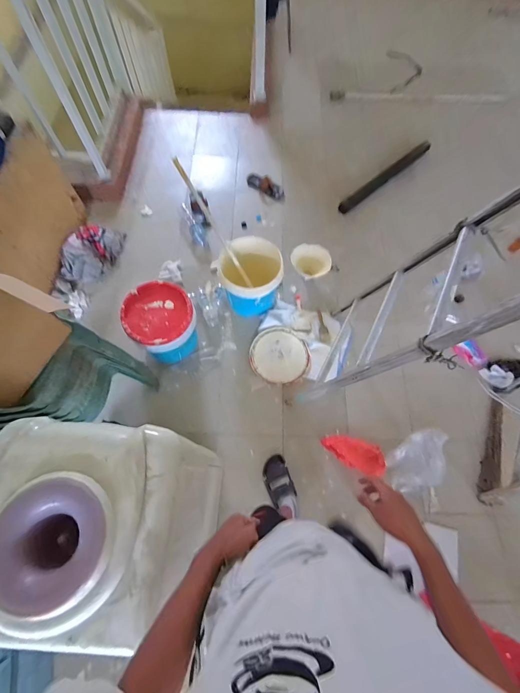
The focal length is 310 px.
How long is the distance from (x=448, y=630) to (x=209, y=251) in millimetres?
1680

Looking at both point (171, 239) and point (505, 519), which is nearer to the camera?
point (505, 519)

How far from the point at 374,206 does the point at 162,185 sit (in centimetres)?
126.5

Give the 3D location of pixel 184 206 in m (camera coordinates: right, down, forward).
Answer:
(-0.428, -0.798, 1.763)

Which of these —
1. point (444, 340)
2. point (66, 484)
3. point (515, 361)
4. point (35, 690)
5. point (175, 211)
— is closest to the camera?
point (66, 484)

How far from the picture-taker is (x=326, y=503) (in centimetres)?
128.0

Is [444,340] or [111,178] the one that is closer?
[444,340]

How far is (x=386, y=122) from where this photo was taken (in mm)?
1973

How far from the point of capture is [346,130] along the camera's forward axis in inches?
81.99

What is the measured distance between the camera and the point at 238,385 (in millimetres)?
1470

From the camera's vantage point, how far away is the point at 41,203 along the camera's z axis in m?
1.38

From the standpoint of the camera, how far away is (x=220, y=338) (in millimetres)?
1514

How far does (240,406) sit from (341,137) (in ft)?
6.25

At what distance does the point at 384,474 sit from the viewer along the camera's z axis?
128.1 centimetres

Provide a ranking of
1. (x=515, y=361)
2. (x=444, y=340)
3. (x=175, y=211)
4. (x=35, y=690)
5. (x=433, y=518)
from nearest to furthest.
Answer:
1. (x=444, y=340)
2. (x=35, y=690)
3. (x=433, y=518)
4. (x=515, y=361)
5. (x=175, y=211)

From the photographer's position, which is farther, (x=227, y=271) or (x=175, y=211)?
(x=175, y=211)

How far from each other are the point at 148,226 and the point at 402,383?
1578 millimetres

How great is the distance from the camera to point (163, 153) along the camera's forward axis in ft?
6.33

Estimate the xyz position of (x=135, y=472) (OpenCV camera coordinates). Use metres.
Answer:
(-0.192, 0.195, 0.480)

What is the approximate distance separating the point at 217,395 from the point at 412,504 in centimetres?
93.5

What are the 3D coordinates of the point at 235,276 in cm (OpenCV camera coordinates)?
(-11.4, -32.8, 145.7)

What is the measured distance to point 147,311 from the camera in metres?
1.26

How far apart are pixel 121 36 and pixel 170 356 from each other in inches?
80.26
